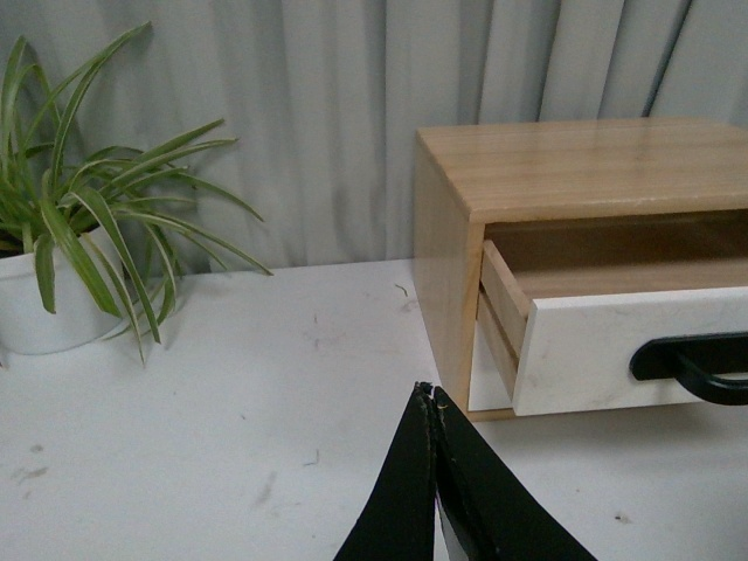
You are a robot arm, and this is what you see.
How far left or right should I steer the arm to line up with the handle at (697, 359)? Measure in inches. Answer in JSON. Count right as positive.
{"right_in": 6.8}
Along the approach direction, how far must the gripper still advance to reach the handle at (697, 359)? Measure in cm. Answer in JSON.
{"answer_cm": 12.5}
